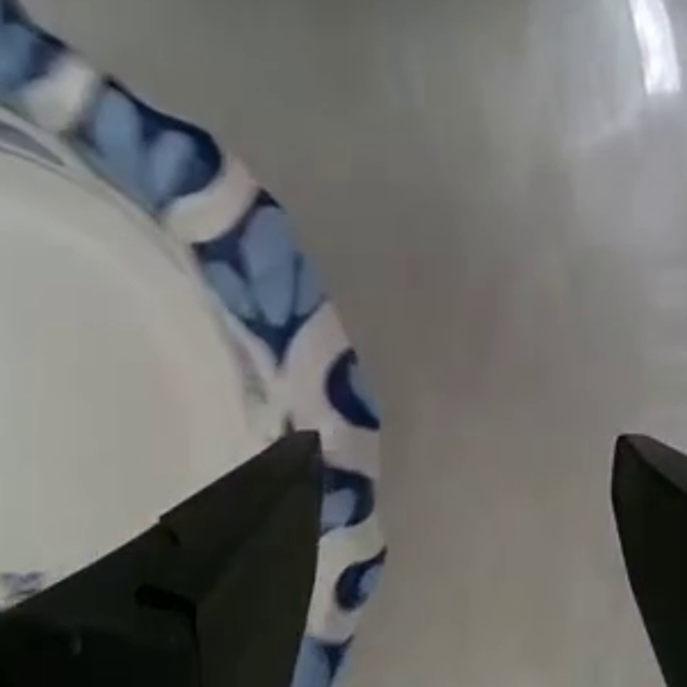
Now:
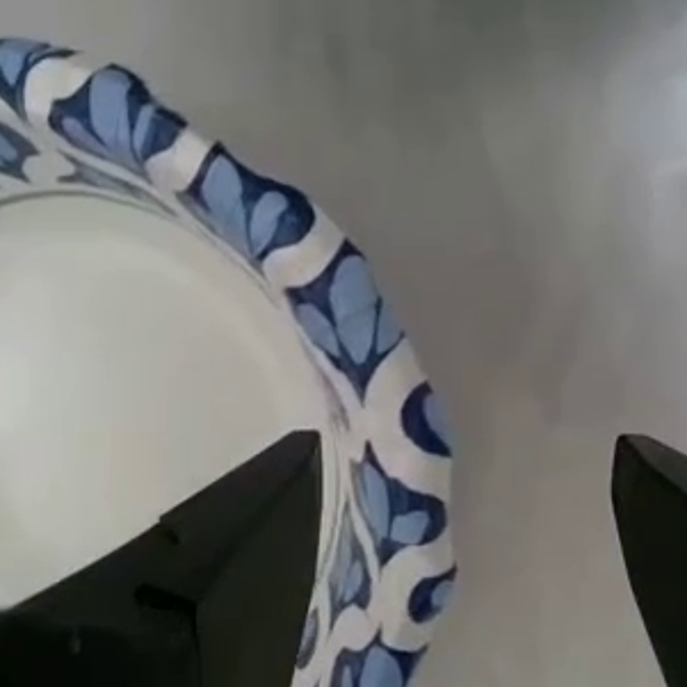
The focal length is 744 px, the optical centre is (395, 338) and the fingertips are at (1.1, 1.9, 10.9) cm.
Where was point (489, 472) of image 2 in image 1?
[412, 446]
